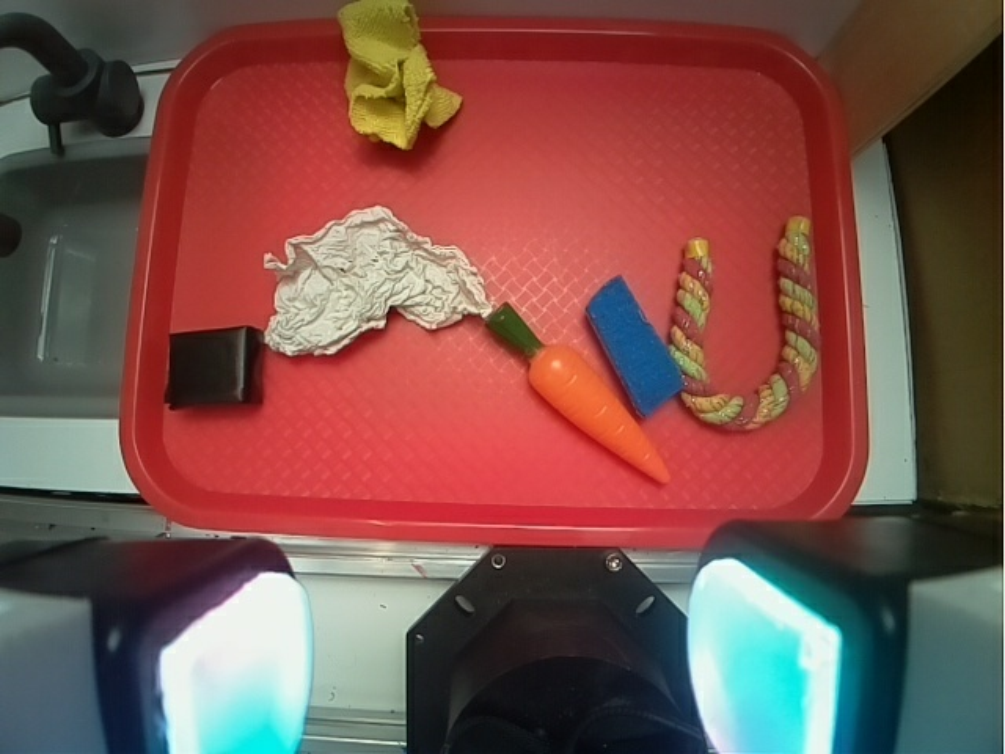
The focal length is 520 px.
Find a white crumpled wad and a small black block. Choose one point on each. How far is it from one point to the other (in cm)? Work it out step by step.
White crumpled wad: at (363, 283), depth ≈ 29.2 cm
Small black block: at (214, 366), depth ≈ 28.9 cm
Difference in the image plane ≈ 9.7 cm
Depth difference = 29.2 - 28.9 = 0.3 cm
Distance = √(difference in the image plane² + depth difference²) = √(9.7² + 0.3²) = 9.7 cm
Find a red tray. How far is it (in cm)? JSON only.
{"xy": [473, 489], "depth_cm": 29.1}
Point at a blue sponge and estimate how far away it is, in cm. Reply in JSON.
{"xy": [632, 344], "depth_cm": 28.4}
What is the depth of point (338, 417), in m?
0.296
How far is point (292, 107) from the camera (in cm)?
31.9
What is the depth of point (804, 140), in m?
0.309
